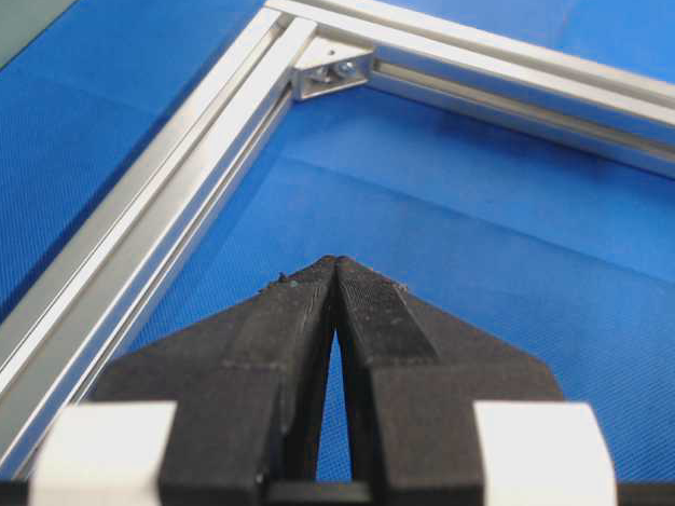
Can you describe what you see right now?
A black two-fingered gripper with white patches points over an empty blue textured surface bordered by silver metal rails.
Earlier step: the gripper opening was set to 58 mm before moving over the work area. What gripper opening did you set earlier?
I set the gripper opening to 58 mm.
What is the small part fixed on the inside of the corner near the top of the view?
A corner bracket
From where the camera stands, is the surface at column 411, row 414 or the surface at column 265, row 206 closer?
surface at column 411, row 414
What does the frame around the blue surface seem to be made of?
Metal, likely aluminium
